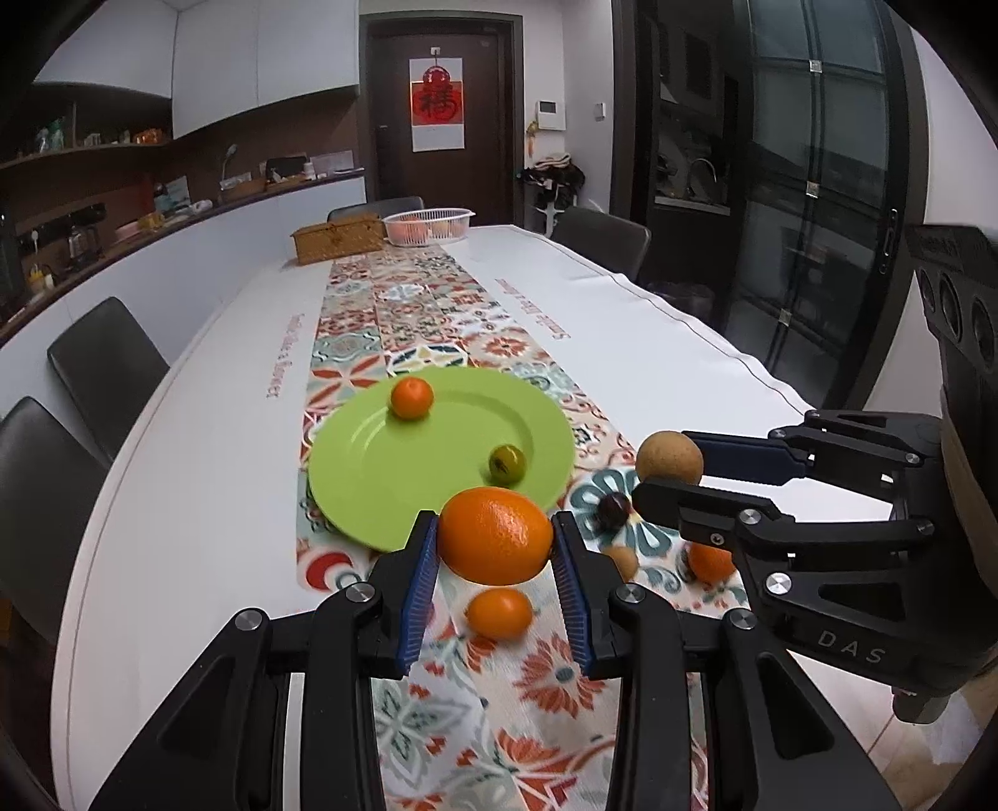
Operator: What depth would a depth sensor at the camera report for the white basket at (428, 225), in inches? A rough figure will do.
Robot: Around 37 in
Operator: What depth would a depth sensor at the camera report for the lime-green plate at (375, 475), in inches? A rough figure will do.
Robot: Around 12 in
Operator: What depth would a depth sensor at the camera report for the runner at (412, 312), in inches? A rough figure will do.
Robot: Around 23 in
Operator: What depth would a depth sensor at the camera report for the bright orange mandarin at (410, 398), in inches? A rough figure will do.
Robot: Around 13 in
Operator: What depth would a depth sensor at the camera report for the small olive-green fruit at (506, 463), in inches? A rough figure will do.
Robot: Around 11 in
Operator: What depth would a depth sensor at the camera report for the deep orange fruit at (496, 535), in inches? A rough figure will do.
Robot: Around 4 in
Operator: Please tell me the depth of the tan woven box at (337, 237) as seen from the camera. Use inches. A rough figure will do.
Robot: Around 36 in
Operator: Length of the straight line joining the runner at (412, 312) and the tan woven box at (337, 237), in inches? A rough figure will do.
Robot: Around 22 in
